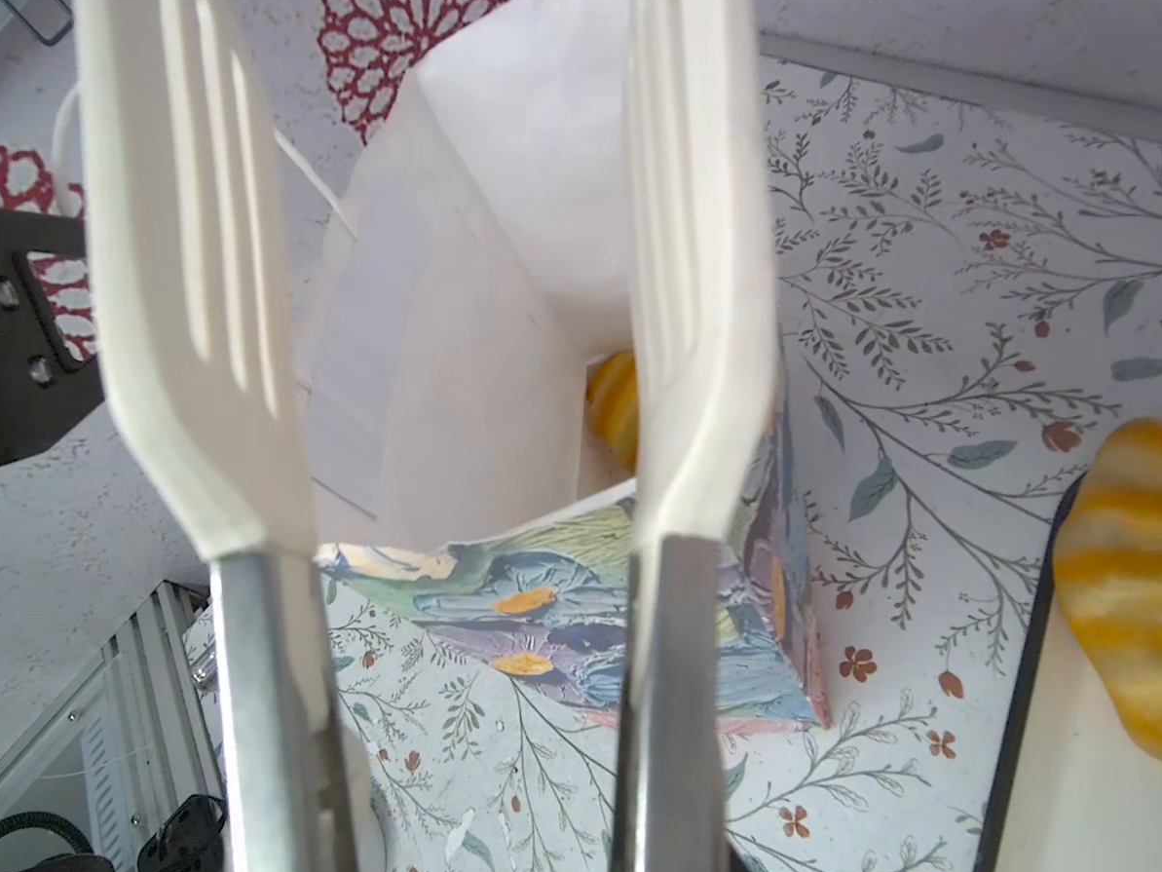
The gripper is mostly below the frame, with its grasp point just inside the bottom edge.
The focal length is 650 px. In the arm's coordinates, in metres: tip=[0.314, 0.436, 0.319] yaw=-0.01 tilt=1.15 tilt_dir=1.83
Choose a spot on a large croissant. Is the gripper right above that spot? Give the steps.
Large croissant: pixel (1153, 586)
Spot straight below the gripper: (481, 826)
Offset right in the image ≈ 0.167 m
Offset up in the image ≈ 0.094 m
Image right, in the arm's axes = (cos(yaw), sin(yaw)) = (cos(-0.01), sin(-0.01)) = (1.000, -0.010)
Image up, in the arm's axes = (-sin(yaw), cos(yaw)) = (0.010, 1.000)
Move = offset right × image right + offset up × image up = 0.167 × (1.000, -0.010) + 0.094 × (0.010, 1.000) = (0.168, 0.092) m
New position = tip + move = (0.314, 0.436) + (0.168, 0.092) = (0.482, 0.528) m
Distance to move = √(0.168² + 0.092²) = 0.192 m
Lined up (within 0.02 m)? 0.192 ≥ 0.02, so no
